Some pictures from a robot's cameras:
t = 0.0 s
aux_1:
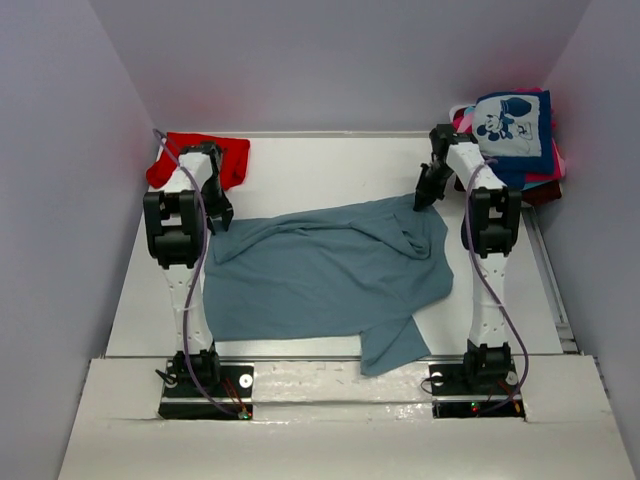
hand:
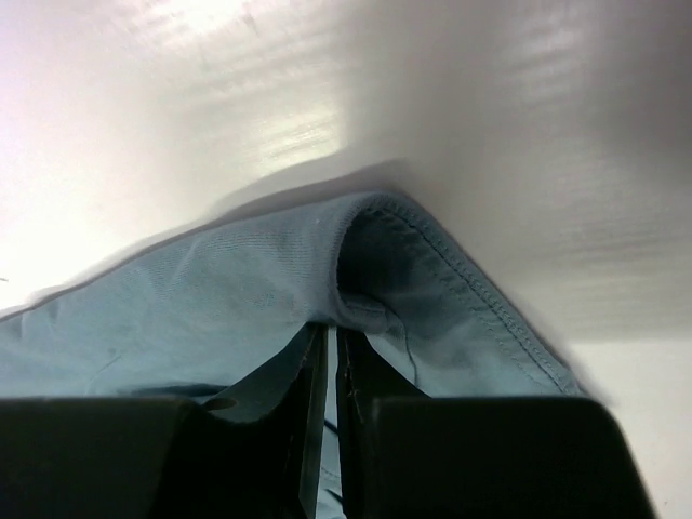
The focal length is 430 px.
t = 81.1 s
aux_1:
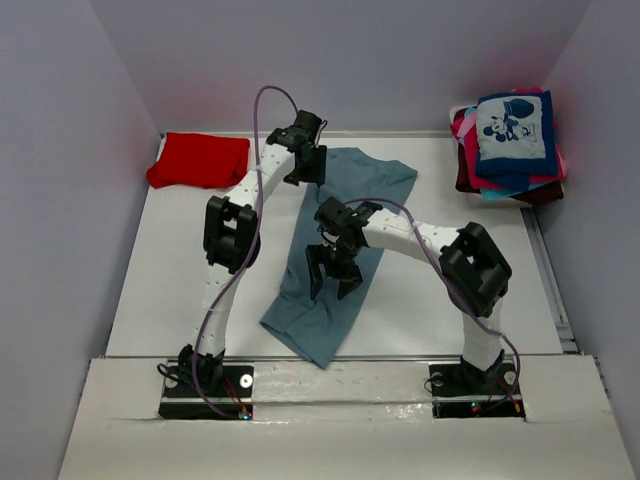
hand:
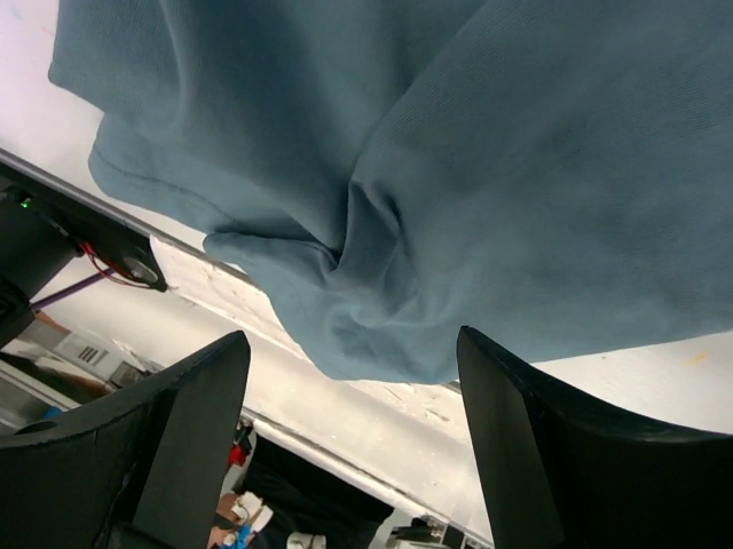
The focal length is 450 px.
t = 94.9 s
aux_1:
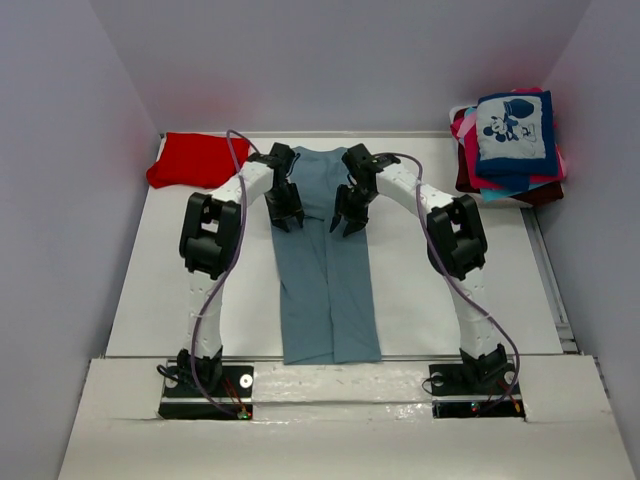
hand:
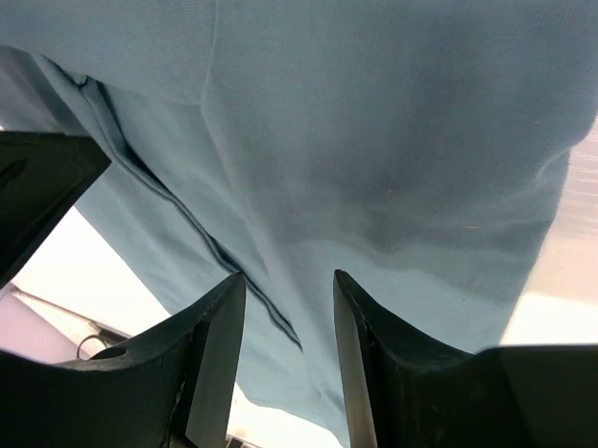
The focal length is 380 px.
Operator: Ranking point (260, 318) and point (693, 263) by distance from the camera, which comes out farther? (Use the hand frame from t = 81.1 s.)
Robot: point (260, 318)
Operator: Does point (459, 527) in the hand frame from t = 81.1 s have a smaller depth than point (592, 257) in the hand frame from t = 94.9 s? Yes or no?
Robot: no
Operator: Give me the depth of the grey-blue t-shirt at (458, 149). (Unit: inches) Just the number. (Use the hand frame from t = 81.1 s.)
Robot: 5.2
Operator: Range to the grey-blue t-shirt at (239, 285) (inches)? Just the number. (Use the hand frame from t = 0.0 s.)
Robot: 5.6
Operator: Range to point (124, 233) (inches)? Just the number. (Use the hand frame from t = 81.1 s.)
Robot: 12.6
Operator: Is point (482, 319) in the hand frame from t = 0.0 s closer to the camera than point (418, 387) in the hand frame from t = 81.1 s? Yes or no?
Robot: yes
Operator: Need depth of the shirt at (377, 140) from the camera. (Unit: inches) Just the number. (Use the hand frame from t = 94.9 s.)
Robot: 4.8
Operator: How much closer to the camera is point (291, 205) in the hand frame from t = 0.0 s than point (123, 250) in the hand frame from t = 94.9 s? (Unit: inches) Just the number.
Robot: 5.4
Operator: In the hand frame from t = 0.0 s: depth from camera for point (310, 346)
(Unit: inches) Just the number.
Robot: 4.2
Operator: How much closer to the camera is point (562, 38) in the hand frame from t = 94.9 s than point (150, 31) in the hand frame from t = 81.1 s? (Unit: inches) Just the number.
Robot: 1.5
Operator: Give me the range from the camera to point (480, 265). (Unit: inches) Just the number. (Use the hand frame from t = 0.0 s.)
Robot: 5.0
